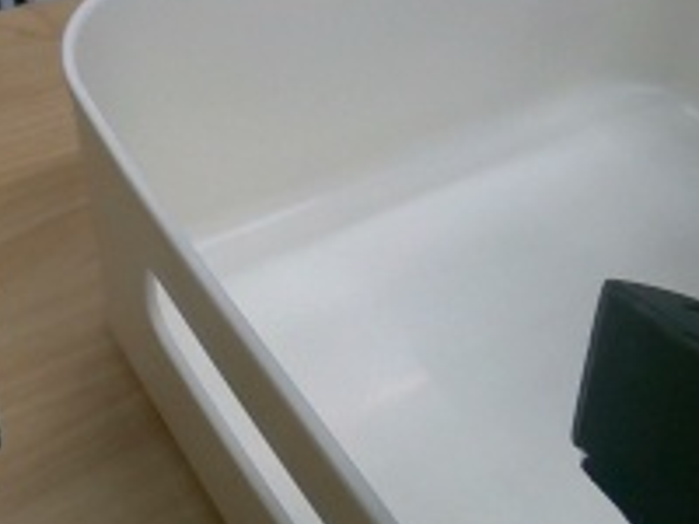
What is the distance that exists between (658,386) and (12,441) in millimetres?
162

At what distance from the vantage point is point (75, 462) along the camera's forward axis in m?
0.190

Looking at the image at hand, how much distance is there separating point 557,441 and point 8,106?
22.2 centimetres

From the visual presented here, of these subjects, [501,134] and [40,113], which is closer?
[40,113]

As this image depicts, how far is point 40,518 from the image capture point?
0.587 feet

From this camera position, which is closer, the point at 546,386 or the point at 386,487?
the point at 386,487

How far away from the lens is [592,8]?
0.302 m

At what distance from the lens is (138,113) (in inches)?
7.63

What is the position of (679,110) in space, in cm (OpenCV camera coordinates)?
(13.3, -6.2, 34.1)

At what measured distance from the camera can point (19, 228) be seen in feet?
0.776

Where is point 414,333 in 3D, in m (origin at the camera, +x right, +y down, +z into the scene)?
(0.019, 0.022, 0.241)

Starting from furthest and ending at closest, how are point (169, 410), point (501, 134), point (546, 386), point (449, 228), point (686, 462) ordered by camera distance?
point (501, 134) > point (449, 228) > point (546, 386) > point (169, 410) > point (686, 462)

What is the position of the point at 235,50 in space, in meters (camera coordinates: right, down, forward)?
(-0.031, -0.057, 0.206)

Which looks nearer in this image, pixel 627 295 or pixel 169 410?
pixel 627 295

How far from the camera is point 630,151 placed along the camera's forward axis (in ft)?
1.045

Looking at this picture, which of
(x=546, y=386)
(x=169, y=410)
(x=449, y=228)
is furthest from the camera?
(x=449, y=228)

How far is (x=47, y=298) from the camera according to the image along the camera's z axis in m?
0.222

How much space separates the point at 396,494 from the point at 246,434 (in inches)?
1.70

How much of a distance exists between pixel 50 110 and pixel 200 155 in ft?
0.305

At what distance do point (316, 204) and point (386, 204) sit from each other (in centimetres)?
2.5

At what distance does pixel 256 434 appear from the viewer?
204 mm

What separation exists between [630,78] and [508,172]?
0.083 meters

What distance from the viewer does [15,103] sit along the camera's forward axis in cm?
27.5
